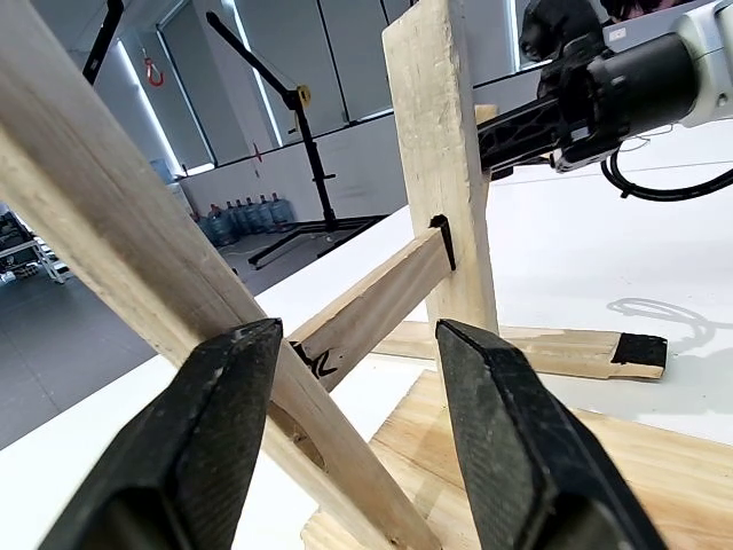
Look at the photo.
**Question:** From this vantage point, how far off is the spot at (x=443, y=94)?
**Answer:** 15.6 cm

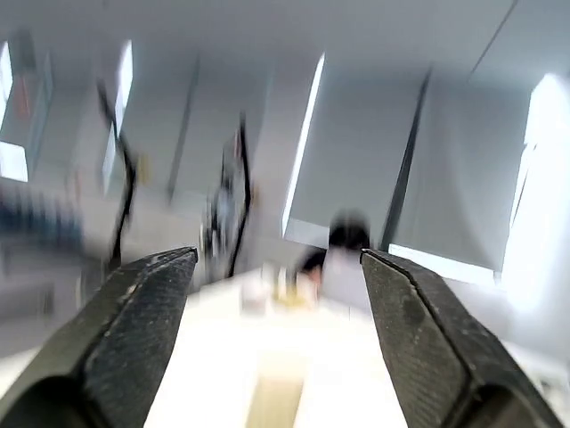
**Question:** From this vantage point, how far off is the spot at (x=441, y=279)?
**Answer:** 7.3 cm

